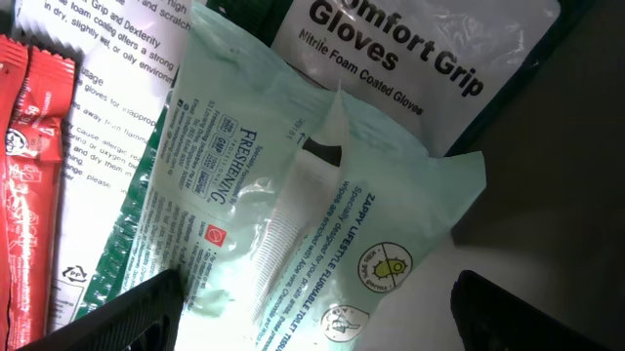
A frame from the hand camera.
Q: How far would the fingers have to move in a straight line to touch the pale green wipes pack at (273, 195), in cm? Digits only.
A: 3.6
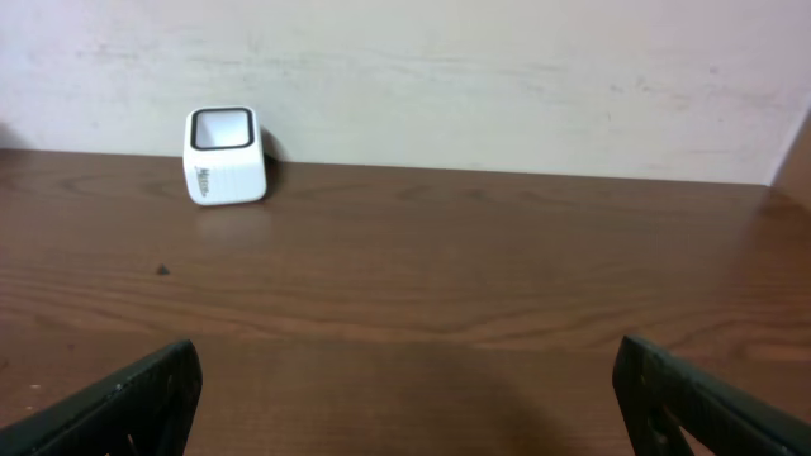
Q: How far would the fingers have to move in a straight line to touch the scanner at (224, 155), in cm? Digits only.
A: 43.4
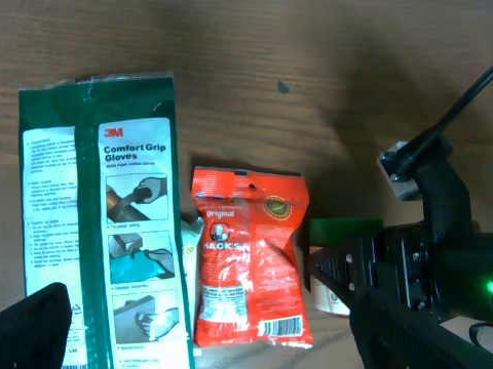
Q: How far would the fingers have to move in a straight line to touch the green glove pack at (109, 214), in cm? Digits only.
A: 19.1
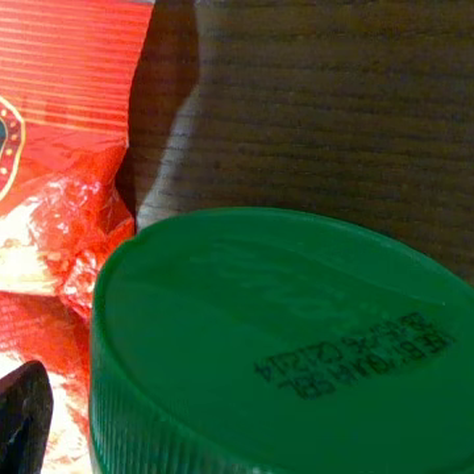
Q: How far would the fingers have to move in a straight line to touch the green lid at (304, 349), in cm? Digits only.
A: 3.8
